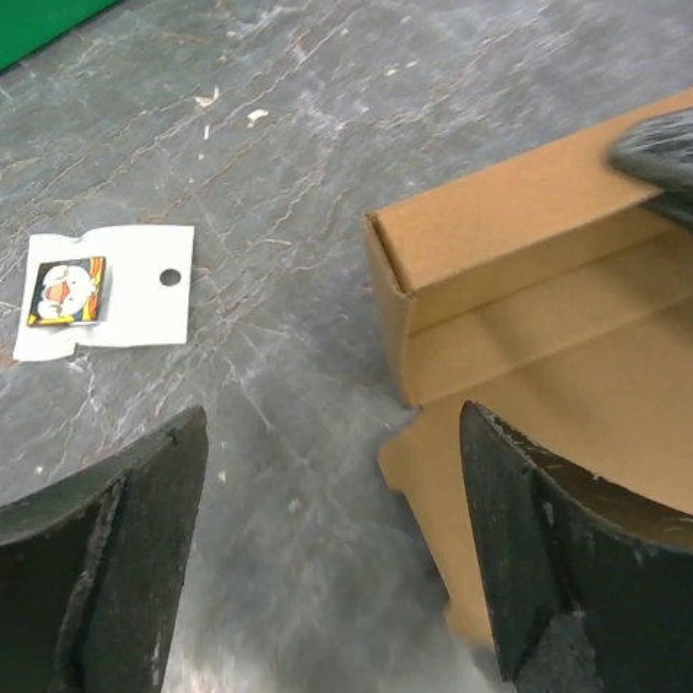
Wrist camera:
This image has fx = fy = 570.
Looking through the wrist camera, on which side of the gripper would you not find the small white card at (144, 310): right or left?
right
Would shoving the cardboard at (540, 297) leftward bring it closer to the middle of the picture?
yes
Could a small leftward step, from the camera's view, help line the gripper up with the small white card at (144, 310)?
yes
